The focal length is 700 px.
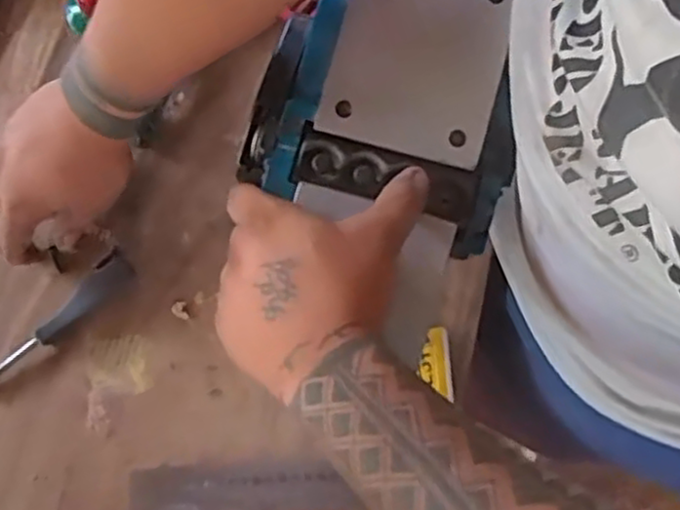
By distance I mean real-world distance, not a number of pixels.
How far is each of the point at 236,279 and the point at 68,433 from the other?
24.5 centimetres

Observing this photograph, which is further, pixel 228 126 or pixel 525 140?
pixel 228 126

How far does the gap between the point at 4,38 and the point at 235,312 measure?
378mm

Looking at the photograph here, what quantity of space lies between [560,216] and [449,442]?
0.130 m

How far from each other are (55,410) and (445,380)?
0.984ft

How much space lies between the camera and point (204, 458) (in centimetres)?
53.5

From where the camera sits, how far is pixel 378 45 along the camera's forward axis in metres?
0.420

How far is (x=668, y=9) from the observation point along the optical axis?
0.828ft

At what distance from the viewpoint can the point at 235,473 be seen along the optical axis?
0.533m

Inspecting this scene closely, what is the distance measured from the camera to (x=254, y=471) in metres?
0.532

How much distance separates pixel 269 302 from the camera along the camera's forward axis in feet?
1.195

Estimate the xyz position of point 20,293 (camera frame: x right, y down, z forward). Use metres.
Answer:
(-0.255, 0.030, 0.547)

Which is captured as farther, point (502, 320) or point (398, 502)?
point (502, 320)

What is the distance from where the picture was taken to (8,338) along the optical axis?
0.538 m

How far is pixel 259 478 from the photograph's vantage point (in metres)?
0.530

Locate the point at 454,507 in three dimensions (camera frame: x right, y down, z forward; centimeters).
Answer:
(4.7, 10.5, 29.7)

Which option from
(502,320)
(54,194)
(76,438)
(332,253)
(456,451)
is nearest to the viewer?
(456,451)

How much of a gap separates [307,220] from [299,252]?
0.80 inches

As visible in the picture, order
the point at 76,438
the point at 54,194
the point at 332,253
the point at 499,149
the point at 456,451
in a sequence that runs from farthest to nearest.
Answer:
the point at 76,438, the point at 54,194, the point at 499,149, the point at 332,253, the point at 456,451

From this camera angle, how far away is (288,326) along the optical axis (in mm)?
353

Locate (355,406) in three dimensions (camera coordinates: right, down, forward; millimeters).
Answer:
(7, 69, 324)

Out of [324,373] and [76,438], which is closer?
[324,373]

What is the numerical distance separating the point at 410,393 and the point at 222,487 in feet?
0.859
